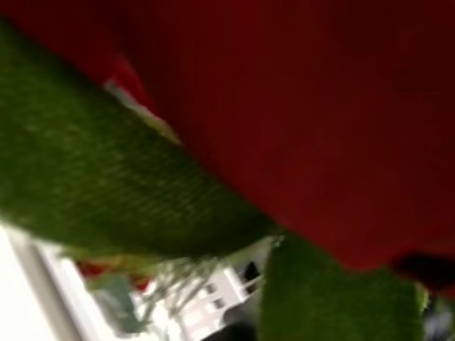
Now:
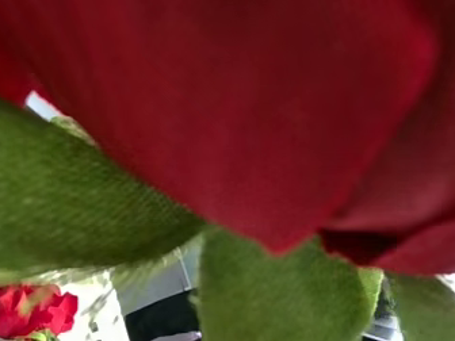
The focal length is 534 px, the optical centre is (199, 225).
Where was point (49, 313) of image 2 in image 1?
hidden
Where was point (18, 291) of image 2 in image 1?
hidden
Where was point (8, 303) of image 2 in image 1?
hidden
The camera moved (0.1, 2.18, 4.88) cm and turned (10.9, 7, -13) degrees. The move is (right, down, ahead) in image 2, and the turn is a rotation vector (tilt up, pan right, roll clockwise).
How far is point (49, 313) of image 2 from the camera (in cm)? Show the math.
Same point in image 1: hidden, so can't triangulate
Estimated depth: about 61.4 cm
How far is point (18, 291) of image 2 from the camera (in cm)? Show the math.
Same point in image 1: hidden, so can't triangulate
Estimated depth: about 56.8 cm
